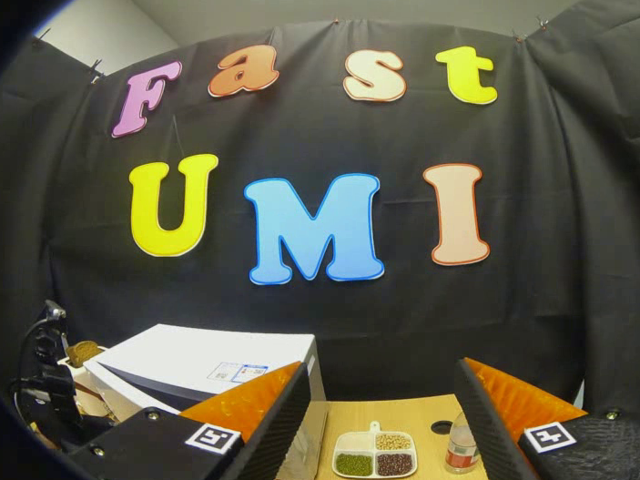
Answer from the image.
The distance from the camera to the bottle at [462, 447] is 28.1 centimeters.
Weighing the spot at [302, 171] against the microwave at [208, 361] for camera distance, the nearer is the microwave at [208, 361].
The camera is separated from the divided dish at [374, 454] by 39.2 centimeters.
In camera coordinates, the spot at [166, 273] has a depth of 74.1 centimeters.
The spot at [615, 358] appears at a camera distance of 32.5 centimeters.
